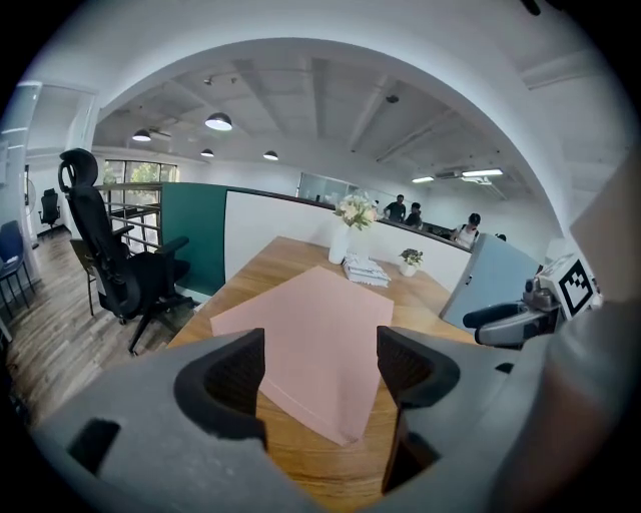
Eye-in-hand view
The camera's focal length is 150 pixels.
(1) How much farther away does the partition at (426, 249) sit than the point at (232, 324)? Roughly is fine.
Solution: In this image, the partition at (426, 249) is behind the point at (232, 324) by roughly 68 centimeters.
(2) Now determine: the pink slab at (321, 342) or the point at (407, 276), which is farther from the camera?
Solution: Of the pair the pink slab at (321, 342) and the point at (407, 276), the one farther out is the point at (407, 276).
(3) distance from the pink slab at (321, 342) to the partition at (426, 249)? Roughly is fine.
Solution: The vector from the pink slab at (321, 342) to the partition at (426, 249) has a length of 98 centimeters.
(4) Work out how far the point at (416, 134) is from the camera's viewpoint. Roughly is fine.
Solution: From where the picture was taken, the point at (416, 134) is about 284 centimeters away.
